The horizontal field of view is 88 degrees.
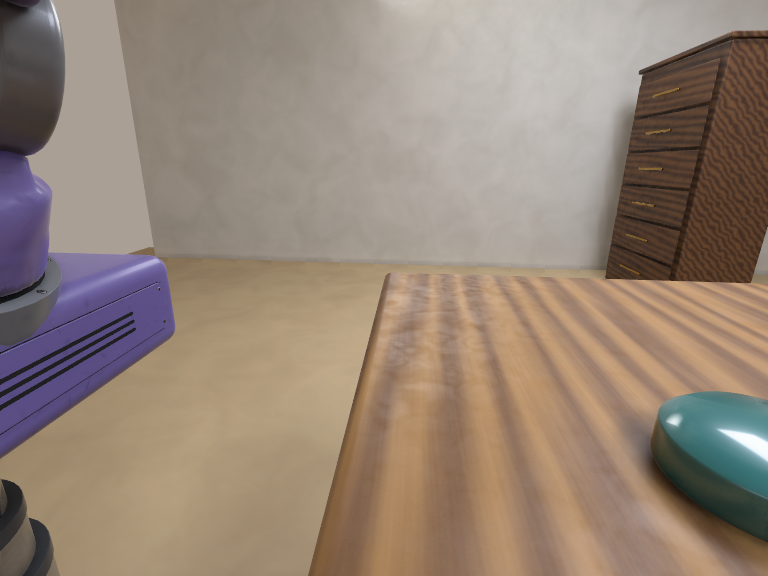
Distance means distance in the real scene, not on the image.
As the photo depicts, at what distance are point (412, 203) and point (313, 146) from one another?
1104 mm

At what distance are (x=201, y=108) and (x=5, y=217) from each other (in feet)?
13.854

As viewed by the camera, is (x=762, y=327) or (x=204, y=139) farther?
(x=204, y=139)

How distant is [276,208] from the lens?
4036 mm

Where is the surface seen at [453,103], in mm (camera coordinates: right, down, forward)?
(637, -1691, 3635)

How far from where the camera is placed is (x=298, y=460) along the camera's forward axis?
1370 mm

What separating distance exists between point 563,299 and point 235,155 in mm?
3951

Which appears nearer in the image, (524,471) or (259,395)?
(524,471)

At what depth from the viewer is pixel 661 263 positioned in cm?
285.0

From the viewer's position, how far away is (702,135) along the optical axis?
8.096 feet

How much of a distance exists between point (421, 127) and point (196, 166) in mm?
2261

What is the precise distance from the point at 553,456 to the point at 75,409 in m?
1.978

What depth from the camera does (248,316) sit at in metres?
2.655

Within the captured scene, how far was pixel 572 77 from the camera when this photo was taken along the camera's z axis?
350.5cm

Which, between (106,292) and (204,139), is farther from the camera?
(204,139)

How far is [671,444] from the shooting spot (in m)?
0.260

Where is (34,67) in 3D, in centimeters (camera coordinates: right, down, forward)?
(-19.4, -12.3, 22.1)

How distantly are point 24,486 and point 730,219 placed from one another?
3.770m

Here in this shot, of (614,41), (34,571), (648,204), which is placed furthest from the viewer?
(614,41)

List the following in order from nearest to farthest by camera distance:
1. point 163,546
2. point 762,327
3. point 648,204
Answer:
point 762,327 → point 163,546 → point 648,204

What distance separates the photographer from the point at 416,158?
12.460 feet

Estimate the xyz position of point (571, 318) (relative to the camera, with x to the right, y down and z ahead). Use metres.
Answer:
(0.257, 0.042, 0.545)

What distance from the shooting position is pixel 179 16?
3.585 meters
